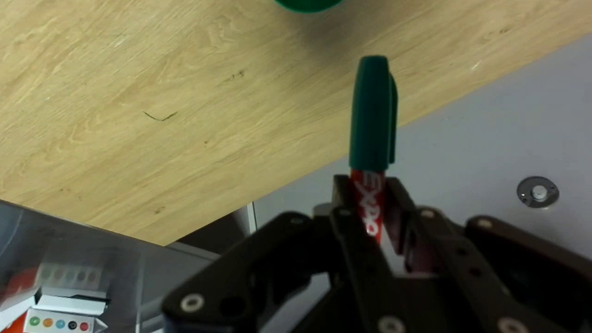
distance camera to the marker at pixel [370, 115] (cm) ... 15.2
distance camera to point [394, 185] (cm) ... 15.6
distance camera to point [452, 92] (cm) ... 49.1
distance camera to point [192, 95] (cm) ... 40.7
